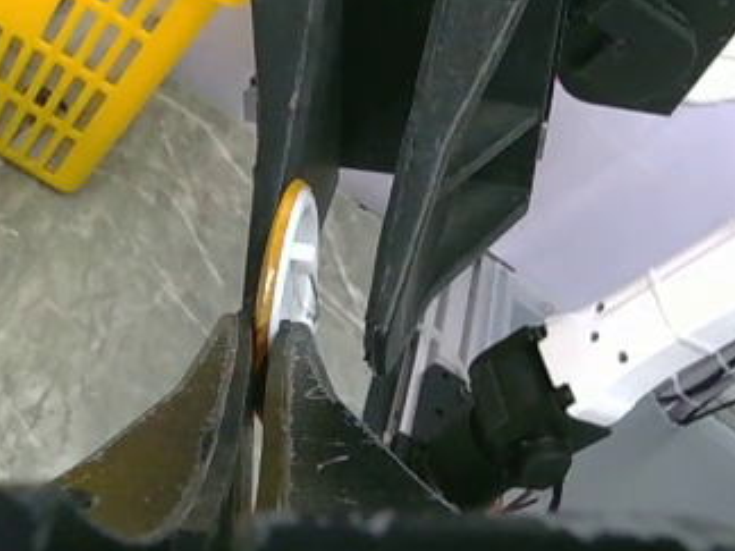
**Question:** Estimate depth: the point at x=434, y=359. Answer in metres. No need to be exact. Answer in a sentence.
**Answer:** The point at x=434, y=359 is at a depth of 0.75 metres.

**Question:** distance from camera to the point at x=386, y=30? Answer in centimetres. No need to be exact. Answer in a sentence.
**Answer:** The point at x=386, y=30 is at a depth of 21 centimetres.

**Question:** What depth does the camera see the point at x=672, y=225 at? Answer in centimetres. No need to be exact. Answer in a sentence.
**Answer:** From the viewpoint of this photo, the point at x=672, y=225 is 85 centimetres away.

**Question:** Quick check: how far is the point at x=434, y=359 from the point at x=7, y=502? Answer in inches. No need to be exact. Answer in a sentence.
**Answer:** Between the point at x=434, y=359 and the point at x=7, y=502, the distance is 28 inches.

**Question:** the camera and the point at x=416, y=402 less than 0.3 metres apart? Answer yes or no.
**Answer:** No

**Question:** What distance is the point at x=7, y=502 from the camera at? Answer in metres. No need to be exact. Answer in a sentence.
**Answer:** The estimated depth of the point at x=7, y=502 from the camera is 0.03 metres.

